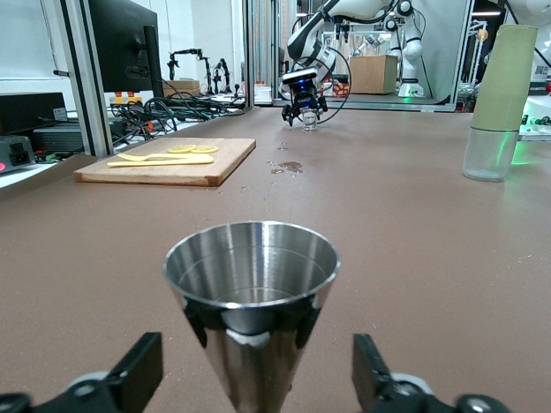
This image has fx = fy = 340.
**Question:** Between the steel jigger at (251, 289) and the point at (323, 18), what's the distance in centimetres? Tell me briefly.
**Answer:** ~120.2 cm

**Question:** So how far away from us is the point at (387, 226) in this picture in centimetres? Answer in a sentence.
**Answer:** Its depth is about 39.3 cm.

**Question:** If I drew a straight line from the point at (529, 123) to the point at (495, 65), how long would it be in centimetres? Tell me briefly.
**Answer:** Approximately 56.0 cm.

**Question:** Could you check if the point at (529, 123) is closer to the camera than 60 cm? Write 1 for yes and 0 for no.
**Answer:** 0

